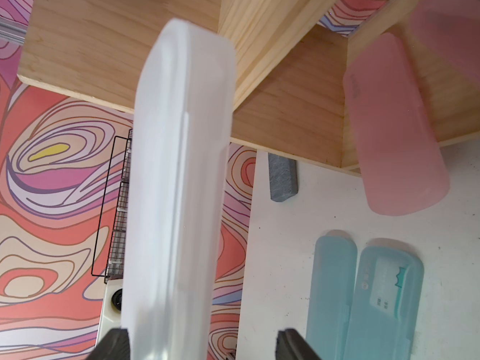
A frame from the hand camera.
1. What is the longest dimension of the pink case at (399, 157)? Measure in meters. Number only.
0.218
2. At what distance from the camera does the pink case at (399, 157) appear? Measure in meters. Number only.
0.271
